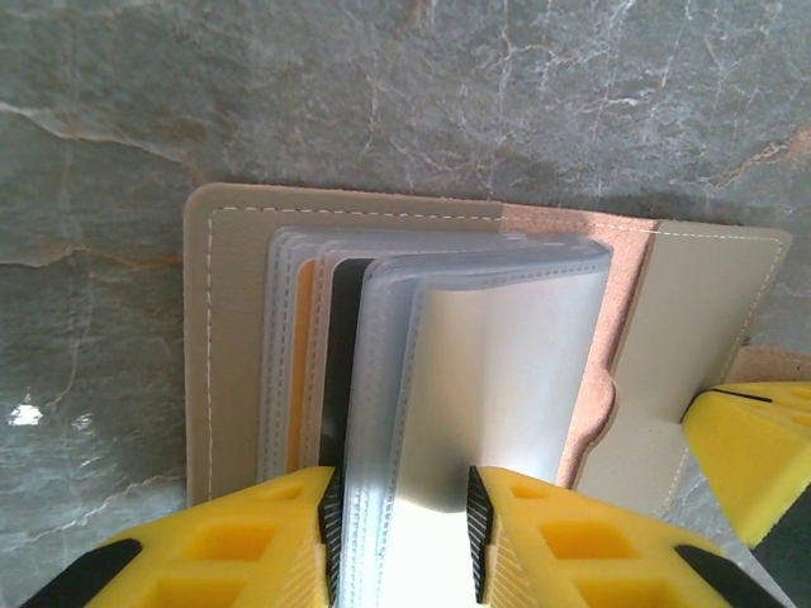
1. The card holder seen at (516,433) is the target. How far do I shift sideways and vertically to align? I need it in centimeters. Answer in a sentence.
2.3 centimeters to the right and 0.2 centimeters up should do it.
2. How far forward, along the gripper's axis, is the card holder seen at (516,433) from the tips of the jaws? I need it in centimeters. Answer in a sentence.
The card holder seen at (516,433) is 1.4 centimeters ahead.
